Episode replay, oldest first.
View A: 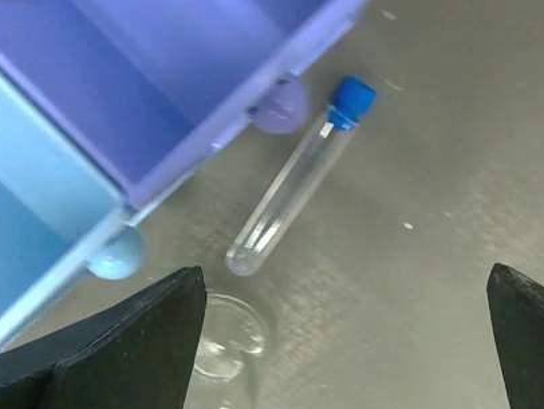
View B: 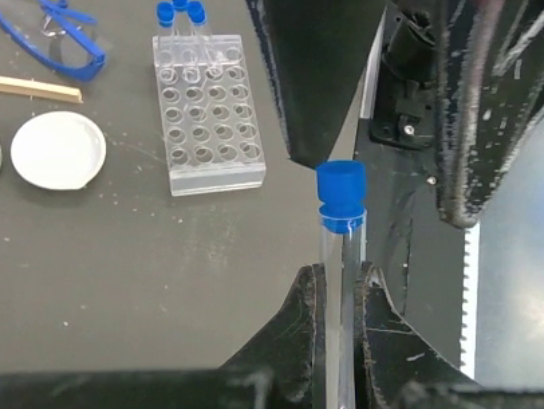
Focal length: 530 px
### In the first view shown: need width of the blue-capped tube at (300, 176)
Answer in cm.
Something like 1.5cm.

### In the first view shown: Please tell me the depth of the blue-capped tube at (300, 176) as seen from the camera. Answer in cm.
That's 20.3cm.

